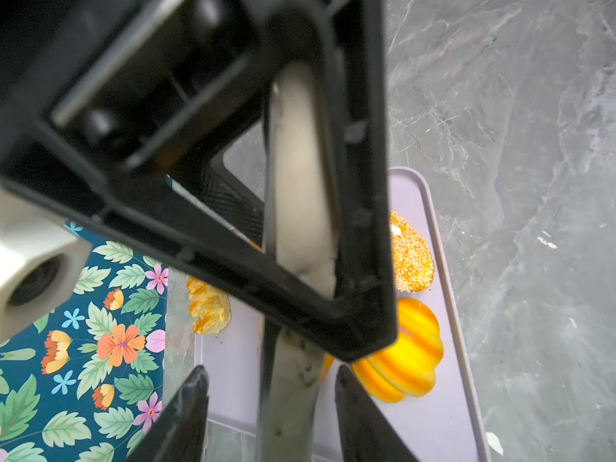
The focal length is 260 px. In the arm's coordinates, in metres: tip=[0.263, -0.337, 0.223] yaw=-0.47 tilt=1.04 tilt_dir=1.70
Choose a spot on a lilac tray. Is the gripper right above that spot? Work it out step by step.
Lilac tray: pixel (446, 419)
Going straight down, the gripper lands at: (410, 349)
Offset right in the image ≈ 0.006 m
Offset up in the image ≈ -0.053 m
Image right, in the arm's axes = (cos(yaw), sin(yaw)) = (cos(-0.47), sin(-0.47)) = (0.892, -0.453)
Image up, in the arm's axes = (-sin(yaw), cos(yaw)) = (0.453, 0.892)
Move = offset right · image right + offset up · image up = 0.006 · (0.892, -0.453) + (-0.053) · (0.453, 0.892) = (-0.019, -0.050) m
New position = tip + move = (0.263, -0.337) + (-0.019, -0.050) = (0.244, -0.387) m
Distance to move = √((-0.019)² + (-0.050)²) = 0.053 m
Lined up (within 0.02 m)? 0.053 ≥ 0.02, so no
